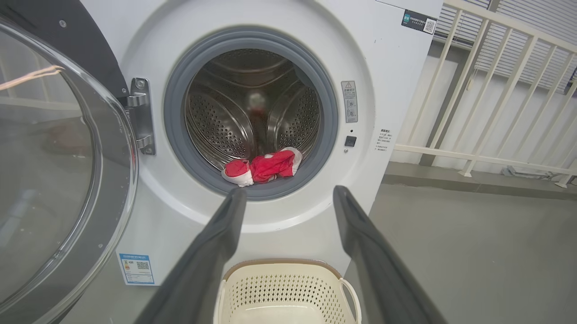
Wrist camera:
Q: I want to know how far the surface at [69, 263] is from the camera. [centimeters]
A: 25.6 centimeters from the camera.
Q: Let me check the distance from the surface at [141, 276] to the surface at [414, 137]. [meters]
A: roughly 1.615 meters
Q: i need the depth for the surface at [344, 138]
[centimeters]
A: Approximately 45.9 centimeters.
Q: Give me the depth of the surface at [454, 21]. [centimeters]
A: 116.0 centimeters, roughly.
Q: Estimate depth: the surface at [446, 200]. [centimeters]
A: It's about 136.0 centimeters away.
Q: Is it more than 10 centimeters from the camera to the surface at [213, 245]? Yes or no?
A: no
